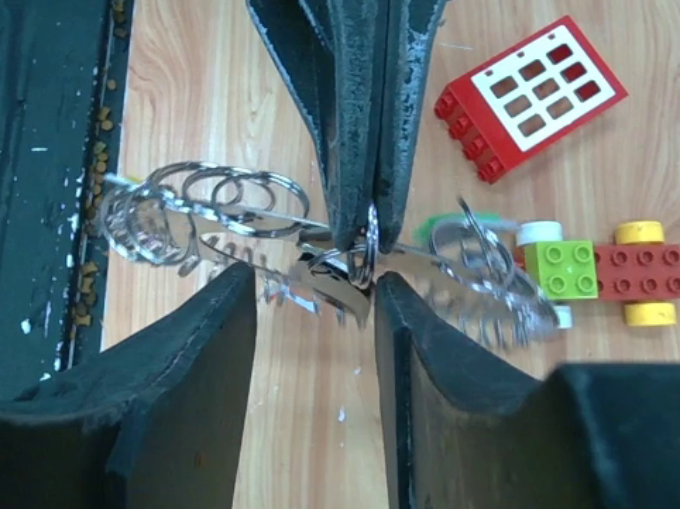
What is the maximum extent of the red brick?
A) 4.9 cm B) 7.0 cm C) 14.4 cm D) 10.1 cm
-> D
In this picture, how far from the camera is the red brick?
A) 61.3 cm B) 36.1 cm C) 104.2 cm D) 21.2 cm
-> B
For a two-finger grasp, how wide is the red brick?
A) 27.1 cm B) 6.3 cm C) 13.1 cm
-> B
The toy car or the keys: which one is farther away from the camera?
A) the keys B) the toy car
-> B
